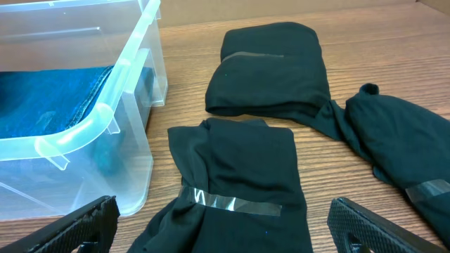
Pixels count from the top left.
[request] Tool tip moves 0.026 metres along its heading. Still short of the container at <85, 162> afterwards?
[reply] Yes.
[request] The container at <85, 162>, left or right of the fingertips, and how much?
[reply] Left: 0.097 metres.
